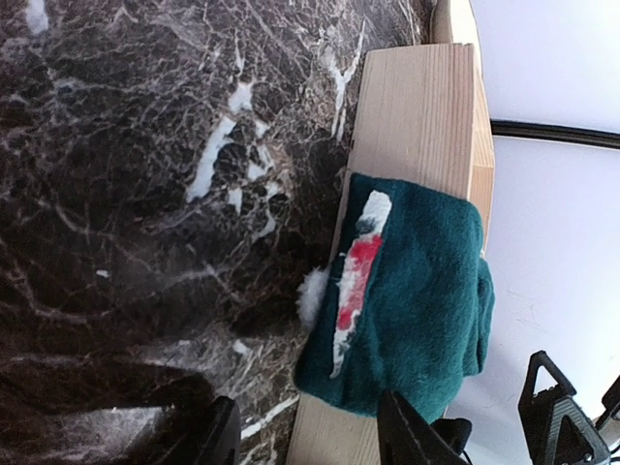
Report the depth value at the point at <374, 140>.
~0.137 m.
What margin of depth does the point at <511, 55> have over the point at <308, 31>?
~0.360 m.
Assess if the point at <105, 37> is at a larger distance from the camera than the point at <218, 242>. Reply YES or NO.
NO.
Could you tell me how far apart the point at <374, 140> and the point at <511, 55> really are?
~0.565 m.
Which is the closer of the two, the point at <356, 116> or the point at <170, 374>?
The point at <170, 374>.
